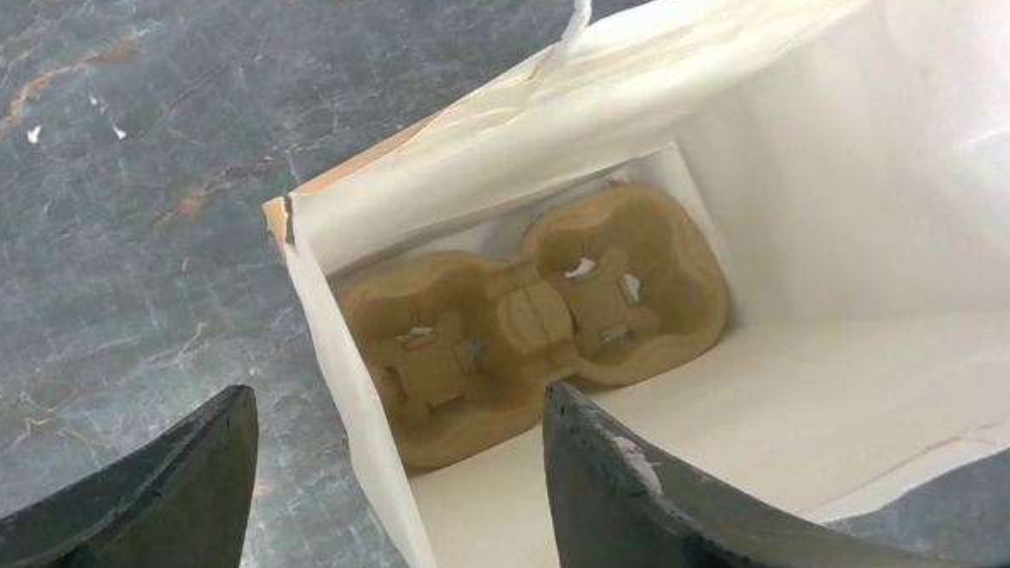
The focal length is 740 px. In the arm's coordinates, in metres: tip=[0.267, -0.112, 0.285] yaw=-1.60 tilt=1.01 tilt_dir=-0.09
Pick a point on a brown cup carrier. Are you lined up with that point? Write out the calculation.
Brown cup carrier: at (602, 309)
Going straight down, the gripper lands at: (352, 399)
Error right in the picture ≈ 0.144 m
Error up in the picture ≈ 0.051 m
Picture right, in the arm's axes = (cos(yaw), sin(yaw)) = (cos(-1.60), sin(-1.60)) = (-0.029, -1.000)
Picture up, in the arm's axes = (-sin(yaw), cos(yaw)) = (1.000, -0.029)
Move = error right × picture right + error up × picture up = 0.144 × (-0.029, -1.000) + 0.051 × (1.000, -0.029) = (0.047, -0.145) m
Target = tip + move = (0.267, -0.112) + (0.047, -0.145) = (0.314, -0.257) m
Distance to move = √(0.047² + (-0.145)²) = 0.152 m
Lined up (within 0.02 m)? 0.152 ≥ 0.02, so no
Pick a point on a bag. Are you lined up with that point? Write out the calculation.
Bag: at (856, 97)
Going straight down, the gripper lands at: (352, 399)
Error right in the picture ≈ 0.173 m
Error up in the picture ≈ 0.107 m
Picture right, in the arm's axes = (cos(yaw), sin(yaw)) = (cos(-1.60), sin(-1.60)) = (-0.029, -1.000)
Picture up, in the arm's axes = (-sin(yaw), cos(yaw)) = (1.000, -0.029)
Move = error right × picture right + error up × picture up = 0.173 × (-0.029, -1.000) + 0.107 × (1.000, -0.029) = (0.102, -0.176) m
Target = tip + move = (0.267, -0.112) + (0.102, -0.176) = (0.369, -0.288) m
Distance to move = √(0.102² + (-0.176)²) = 0.203 m
Lined up (within 0.02 m)? 0.203 ≥ 0.02, so no
